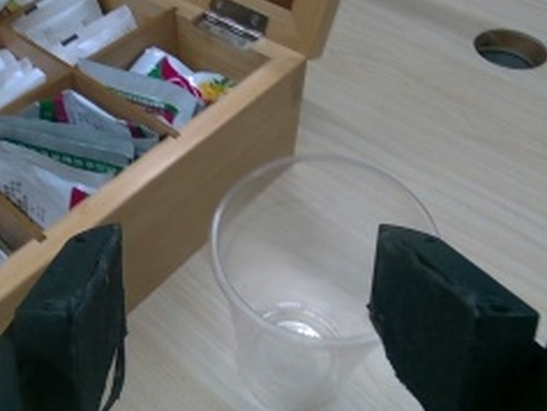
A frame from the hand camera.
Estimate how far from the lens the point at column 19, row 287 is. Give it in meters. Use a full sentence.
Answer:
The point at column 19, row 287 appears at a camera distance of 0.162m.
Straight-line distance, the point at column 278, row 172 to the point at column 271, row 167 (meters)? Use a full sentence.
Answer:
The distance of the point at column 278, row 172 from the point at column 271, row 167 is about 0.005m.
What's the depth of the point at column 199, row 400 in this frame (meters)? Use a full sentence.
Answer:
The range from the camera to the point at column 199, row 400 is 0.215m.
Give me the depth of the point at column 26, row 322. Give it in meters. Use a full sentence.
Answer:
The photo places the point at column 26, row 322 at a depth of 0.064m.
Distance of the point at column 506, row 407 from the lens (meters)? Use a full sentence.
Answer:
The range from the camera to the point at column 506, row 407 is 0.075m.
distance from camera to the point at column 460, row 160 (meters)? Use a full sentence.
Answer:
Looking through the camera, the point at column 460, row 160 is about 0.319m away.
